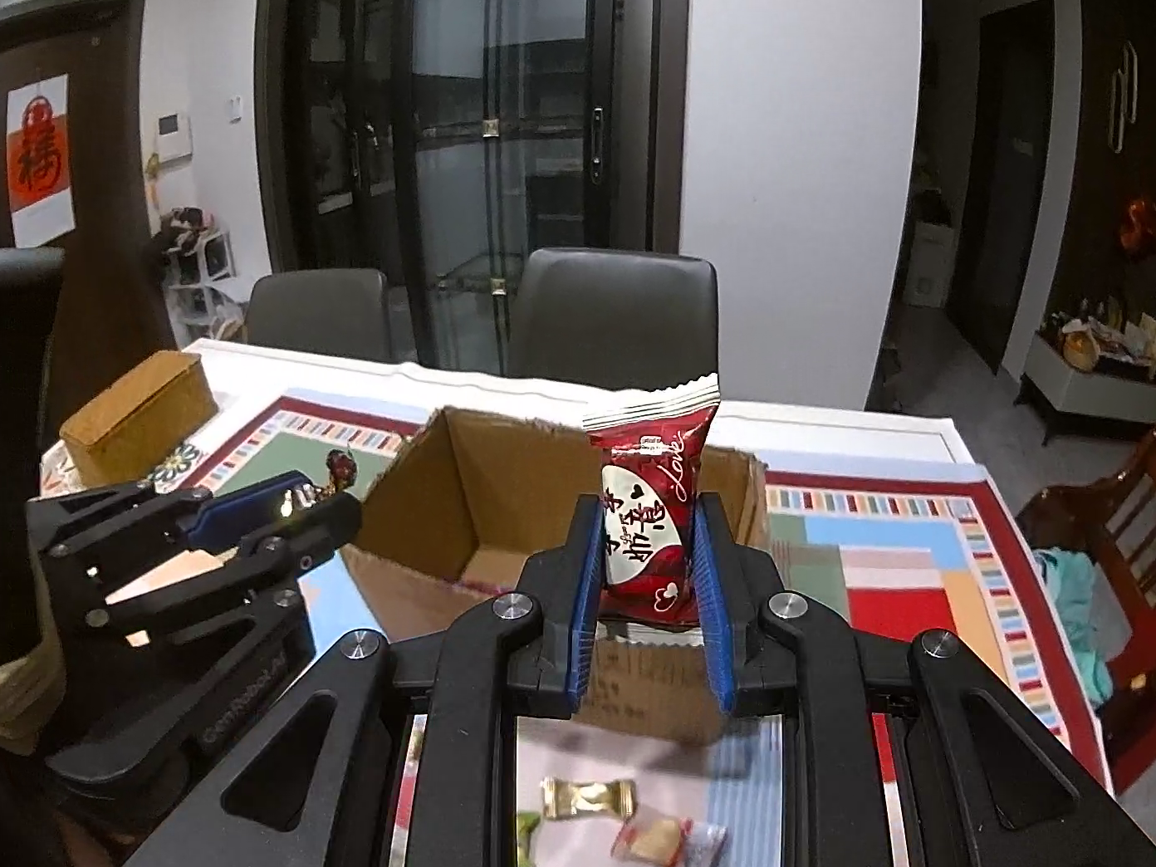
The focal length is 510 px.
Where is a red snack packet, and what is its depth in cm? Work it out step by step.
Pixel: (650, 433)
Endpoints: (631, 617), (653, 392)
Size in the image = sqrt((653 - 631)^2 + (617 - 392)^2) = 226 px
True size: about 5.2 cm
Distance from the camera = focal length * true size / size in the image = 510 * 5.2 / 226 = 11.7 cm
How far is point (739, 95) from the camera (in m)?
1.120
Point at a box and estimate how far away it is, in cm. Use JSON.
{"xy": [475, 493], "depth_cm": 39.3}
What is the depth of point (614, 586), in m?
0.105
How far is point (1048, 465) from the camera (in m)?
1.647
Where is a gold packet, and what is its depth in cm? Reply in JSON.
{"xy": [563, 796], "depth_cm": 23.4}
